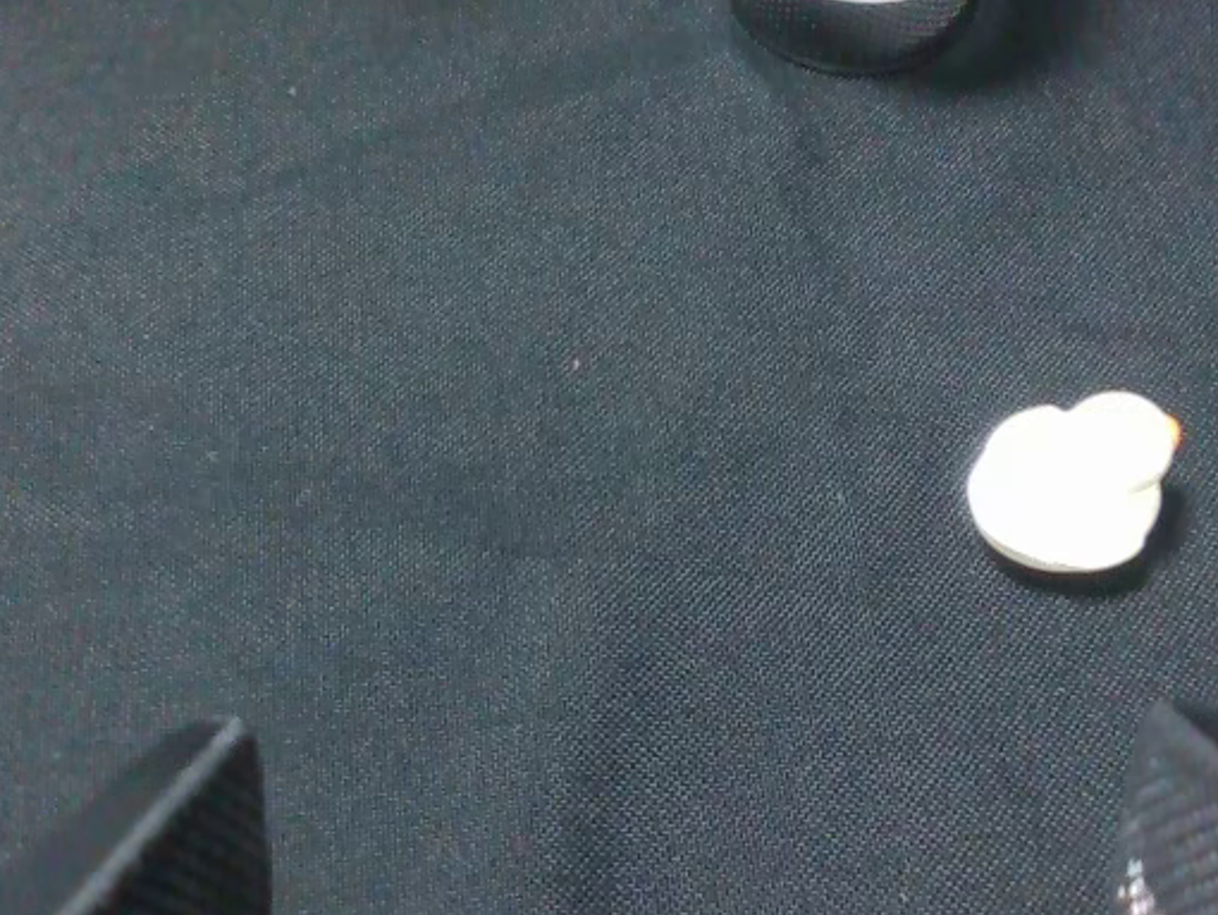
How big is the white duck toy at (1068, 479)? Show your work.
True span: about 4.5 cm
Endpoints: (1042, 568), (1094, 394)
Span in the image = sqrt((1094 - 1042)^2 + (568 - 394)^2) = 182 px
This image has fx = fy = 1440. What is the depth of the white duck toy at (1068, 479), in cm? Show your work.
Depth = focal length * true span / span in the image = 1440 * 4.5 / 182 = 35.6 cm
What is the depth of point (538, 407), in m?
0.401
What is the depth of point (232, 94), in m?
0.457
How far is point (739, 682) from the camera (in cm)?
36.1
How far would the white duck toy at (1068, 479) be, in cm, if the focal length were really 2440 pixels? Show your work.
Depth = focal length * true span / span in the image = 2440 * 4.5 / 182 = 60.3 cm
